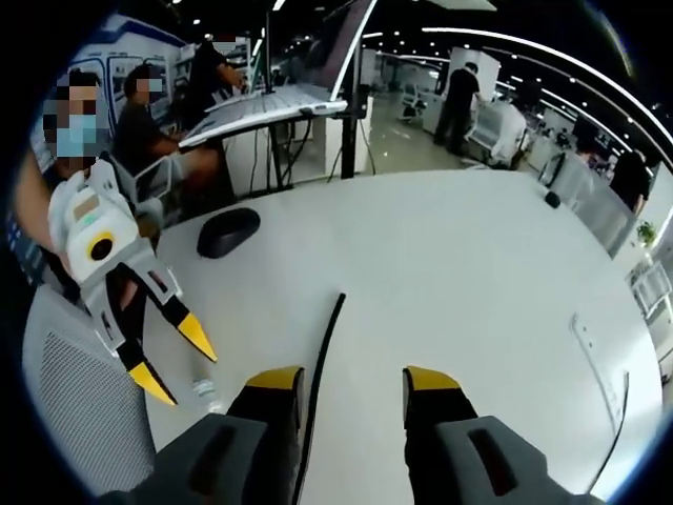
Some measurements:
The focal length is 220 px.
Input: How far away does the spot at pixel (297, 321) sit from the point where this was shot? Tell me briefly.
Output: About 219 mm.
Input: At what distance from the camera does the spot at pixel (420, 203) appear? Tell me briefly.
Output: Looks like 374 mm.
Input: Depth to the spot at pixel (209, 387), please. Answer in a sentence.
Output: That's 161 mm.
